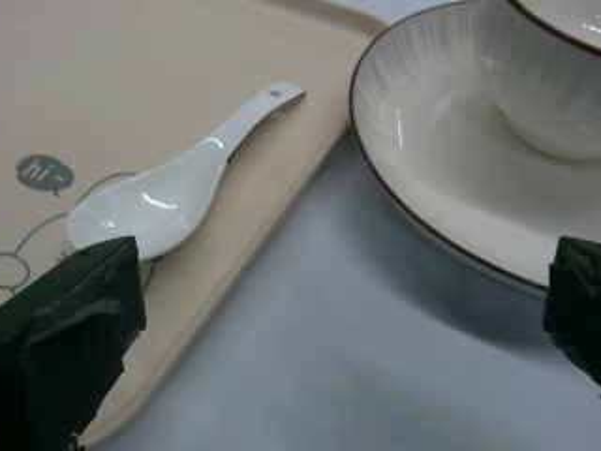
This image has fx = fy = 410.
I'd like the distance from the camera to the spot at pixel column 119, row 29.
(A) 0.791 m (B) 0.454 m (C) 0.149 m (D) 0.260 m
D
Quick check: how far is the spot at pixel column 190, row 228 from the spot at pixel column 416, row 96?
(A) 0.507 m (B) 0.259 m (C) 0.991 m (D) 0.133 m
D
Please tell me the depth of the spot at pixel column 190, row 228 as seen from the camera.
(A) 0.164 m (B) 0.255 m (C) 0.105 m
A
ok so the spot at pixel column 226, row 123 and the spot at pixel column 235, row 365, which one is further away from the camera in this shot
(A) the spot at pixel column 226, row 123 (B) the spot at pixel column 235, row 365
A
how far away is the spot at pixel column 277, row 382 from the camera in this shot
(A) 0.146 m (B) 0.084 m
A
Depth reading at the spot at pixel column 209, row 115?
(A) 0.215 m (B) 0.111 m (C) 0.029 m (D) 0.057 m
A
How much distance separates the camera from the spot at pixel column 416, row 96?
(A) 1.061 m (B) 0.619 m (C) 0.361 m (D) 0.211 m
D
